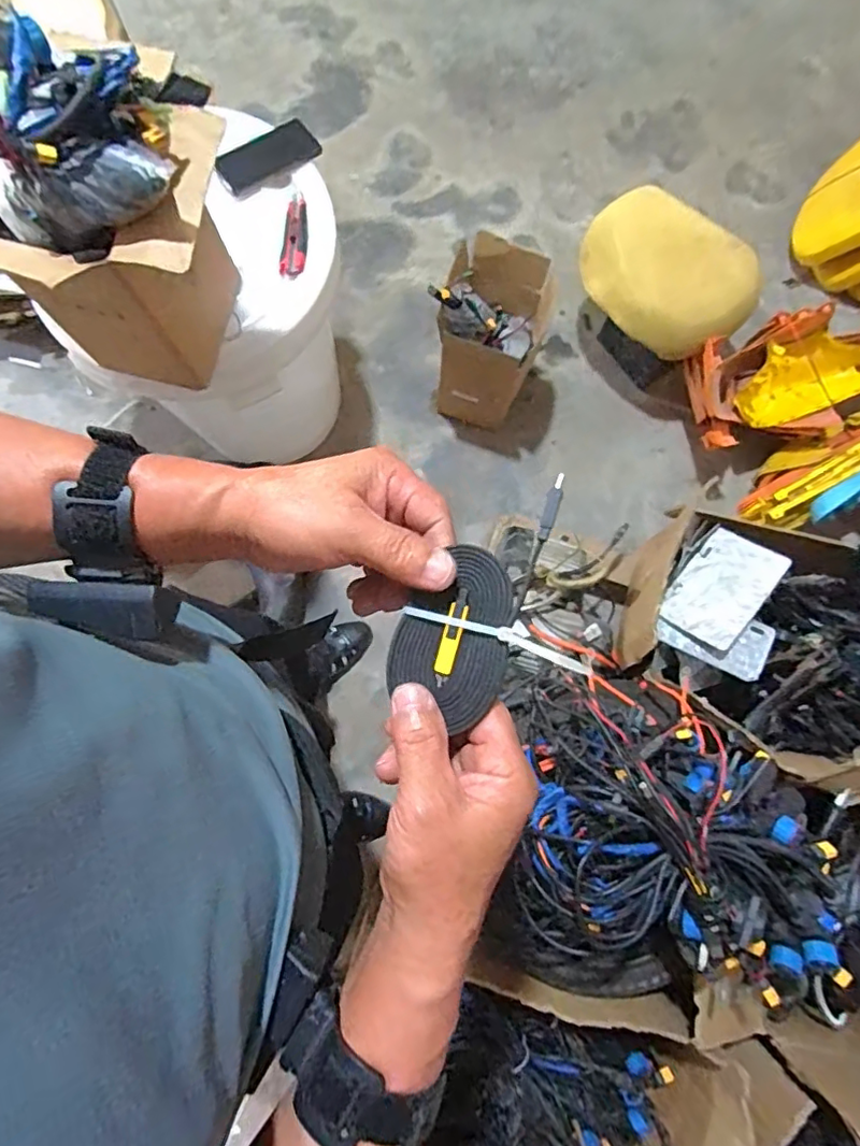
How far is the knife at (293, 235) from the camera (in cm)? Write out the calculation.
Opposite edges: (302, 195), (290, 279)
Real size across the view ≈ 13.1 cm
Size in the image = √((302 − 290)² + (279 − 195)²) = 85 px
Focal length ≈ 610 px
Depth = focal length × real size ÷ size in the image = 610 × 13.1 ÷ 85 = 94.0 cm
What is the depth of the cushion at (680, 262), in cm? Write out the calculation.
Opposite edges: (588, 226), (742, 326)
Real size across the view ≈ 37.3 cm
Size in the image = √((742 − 588)² + (326 − 226)²) = 184 px
Depth = focal length × real size ÷ size in the image = 610 × 37.3 ÷ 184 = 123.7 cm
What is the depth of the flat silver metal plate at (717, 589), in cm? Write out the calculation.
Opposite edges: (753, 542), (688, 638)
Real size across the view ≈ 18.1 cm
Size in the image = √((753 − 688)² + (638 − 542)²) = 116 px
Depth = focal length × real size ÷ size in the image = 610 × 18.1 ÷ 116 = 95.2 cm
